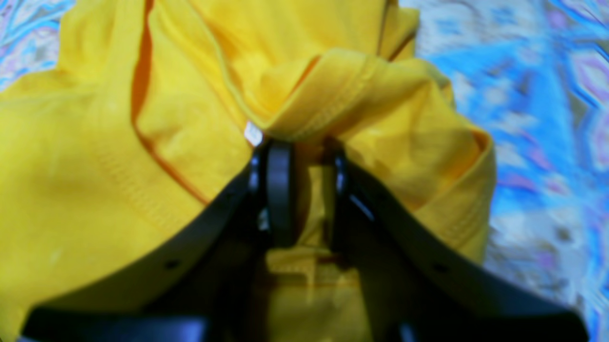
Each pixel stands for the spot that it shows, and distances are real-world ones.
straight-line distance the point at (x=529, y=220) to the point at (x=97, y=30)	25.9 centimetres
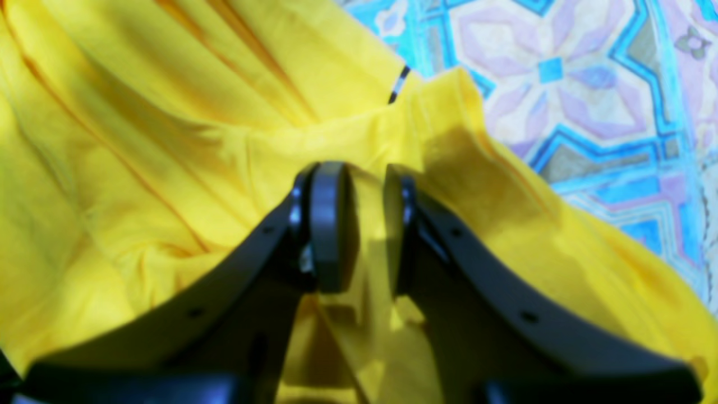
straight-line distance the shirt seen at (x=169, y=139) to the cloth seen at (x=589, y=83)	16.6 centimetres
